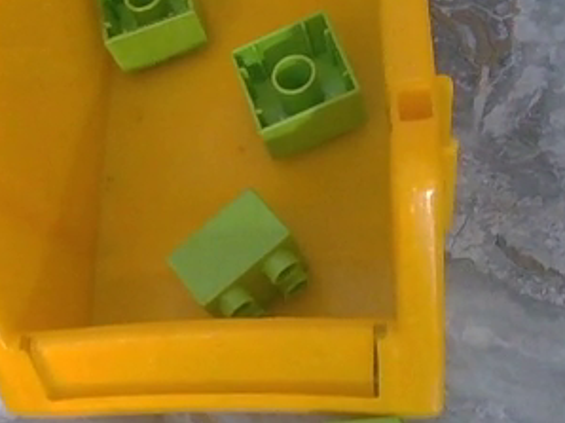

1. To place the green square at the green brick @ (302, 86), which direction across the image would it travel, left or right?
Right.
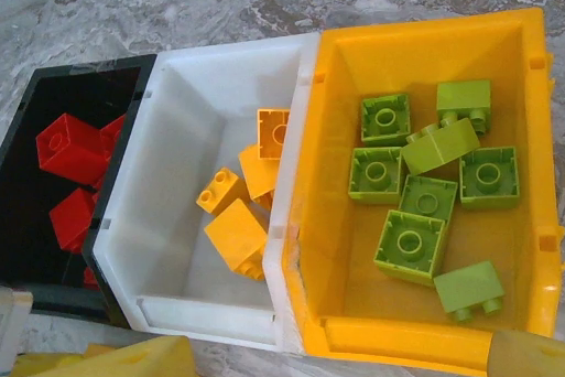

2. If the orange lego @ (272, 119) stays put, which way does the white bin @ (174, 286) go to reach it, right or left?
Right.
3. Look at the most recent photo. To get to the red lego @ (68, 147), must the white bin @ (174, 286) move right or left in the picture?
Left.
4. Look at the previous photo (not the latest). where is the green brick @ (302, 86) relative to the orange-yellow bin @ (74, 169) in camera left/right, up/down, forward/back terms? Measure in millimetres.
Right 72 millimeters; up 25 millimeters; back 4 millimeters.
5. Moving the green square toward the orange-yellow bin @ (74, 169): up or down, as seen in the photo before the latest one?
Down.
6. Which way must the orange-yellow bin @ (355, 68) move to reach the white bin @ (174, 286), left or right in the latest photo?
Left.
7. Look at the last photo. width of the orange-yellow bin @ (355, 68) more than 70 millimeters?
Yes.
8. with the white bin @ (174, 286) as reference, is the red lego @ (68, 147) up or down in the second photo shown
Up.
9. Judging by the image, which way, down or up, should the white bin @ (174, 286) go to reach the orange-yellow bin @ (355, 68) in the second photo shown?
Up.
